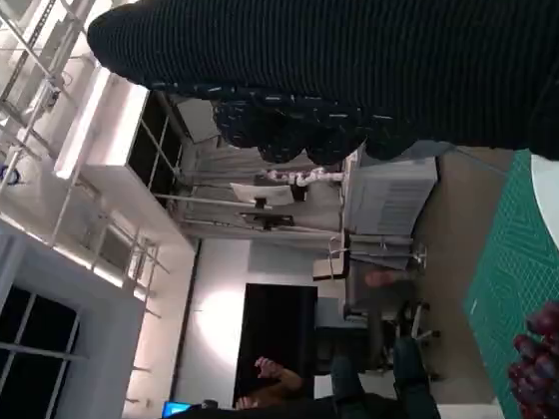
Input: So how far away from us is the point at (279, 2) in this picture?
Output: ~6.5 cm
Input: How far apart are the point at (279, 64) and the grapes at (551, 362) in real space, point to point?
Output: ~38.9 cm
